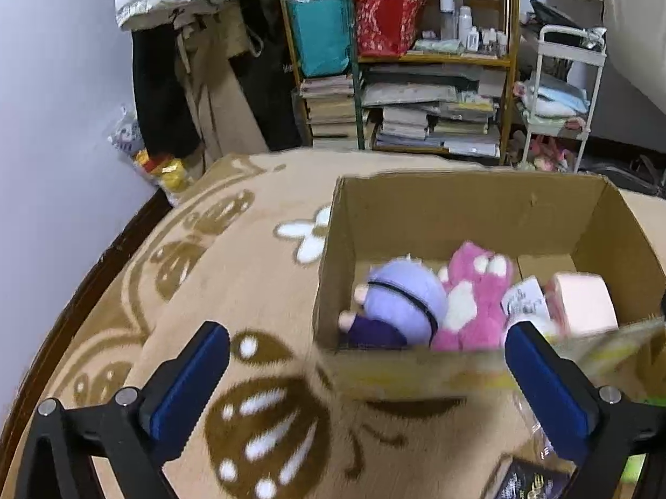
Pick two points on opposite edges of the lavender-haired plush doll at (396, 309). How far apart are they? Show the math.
Actual size ≈ 7.0 cm
Edge pixels: (357, 286), (435, 332)
Apparent size = √((435 - 357)² + (332 - 286)²) = 91 px
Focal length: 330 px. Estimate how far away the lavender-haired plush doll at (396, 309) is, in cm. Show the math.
Distance from the camera = focal length · actual size / apparent size = 330 · 7.0 / 91 = 25.4 cm
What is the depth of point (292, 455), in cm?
21.1
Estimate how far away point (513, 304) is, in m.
0.25
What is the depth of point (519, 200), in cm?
26.6
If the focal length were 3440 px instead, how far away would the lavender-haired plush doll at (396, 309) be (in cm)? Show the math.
Distance from the camera = focal length · actual size / apparent size = 3440 · 7.0 / 91 = 264.6 cm
